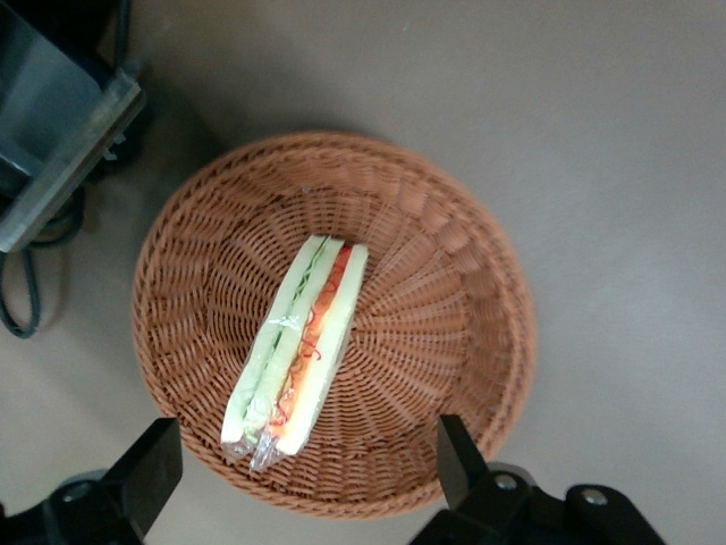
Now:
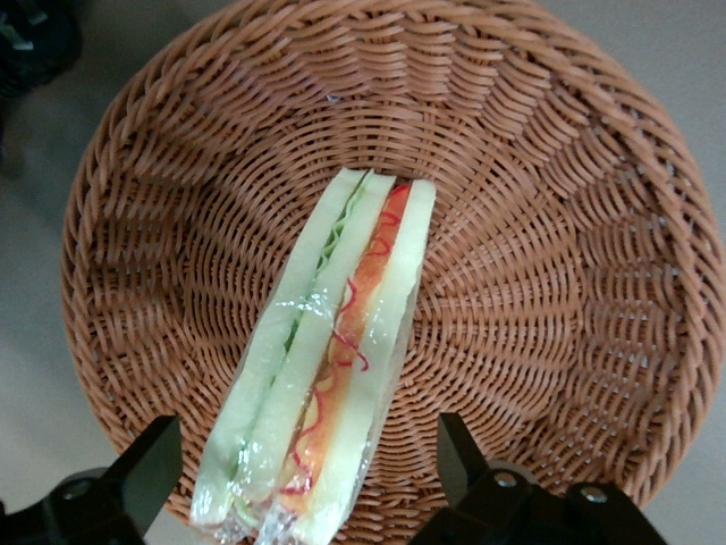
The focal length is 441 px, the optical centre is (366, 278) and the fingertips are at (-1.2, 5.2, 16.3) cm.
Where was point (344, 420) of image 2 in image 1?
[306, 386]
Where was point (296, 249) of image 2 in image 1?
[282, 287]
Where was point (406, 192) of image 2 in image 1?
[349, 252]
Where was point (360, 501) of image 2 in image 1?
[327, 454]
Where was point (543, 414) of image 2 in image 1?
[449, 394]
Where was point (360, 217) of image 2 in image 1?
[320, 267]
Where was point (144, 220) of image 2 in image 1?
[185, 265]
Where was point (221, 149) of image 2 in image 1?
[234, 219]
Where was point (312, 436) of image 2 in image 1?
[288, 395]
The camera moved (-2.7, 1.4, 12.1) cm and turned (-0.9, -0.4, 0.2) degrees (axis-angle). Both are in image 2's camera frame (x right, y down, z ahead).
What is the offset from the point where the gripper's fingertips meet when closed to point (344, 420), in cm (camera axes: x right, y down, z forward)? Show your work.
In image 1: (306, 386)
Lens distortion: small
Corrected for the turn = (306, 386) rotated by (0.9, 0.4, -0.2) degrees = (310, 379)
Shift in y = 379 - 420 = -41 px
Pixels from centre = 379 - 278 = 101 px
Depth = (focal length × move down - pixels from centre × move ahead) / shift = (441 × 1.4 - 101 × 12.1) / (-41) = (617.4 - 1222.1) / (-41) = -604.7 / (-41) = 14.7 cm
Right of the camera = (x - centre x) × depth / focal length = (344 - 366) × 14.7 / 441 = -0.7 cm
Down from the camera = (y - centre y) × depth / focal length = (420 - 278) × 14.7 / 441 = 4.7 cm
Offset = (right, down, depth) - fingertips = (-0.7, 4.7, 14.7) - (-1.2, 5.2, 16.3) = (0.5, -0.5, -1.6) cm
Is that point where the fingertips would close? yes
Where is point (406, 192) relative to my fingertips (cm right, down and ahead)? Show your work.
In image 1: (349, 252)
Lens distortion: small
Corrected for the turn = (349, 252) rotated by (0.9, 0.4, -0.2) degrees = (352, 245)
Shift in x = 352 - 406 = -54 px
Pixels from centre = 352 - 366 = -14 px
Depth = (focal length × move right - pixels from centre × move ahead) / shift = (441 × (-2.7) - (-14) × 12.1) / (-54) = (-1190.7 - (-169.4)) / (-54) = -1021.3 / (-54) = 18.9 cm
Right of the camera = (x - centre x) × depth / focal length = (406 - 366) × 18.9 / 441 = 1.7 cm
Down from the camera = (y - centre y) × depth / focal length = (192 - 278) × 18.9 / 441 = -3.7 cm
Offset = (right, down, depth) - fingertips = (1.7, -3.7, 18.9) - (-1.2, 5.2, 16.3) = (2.9, -8.9, 2.6) cm
Is that point where the fingertips would close? no
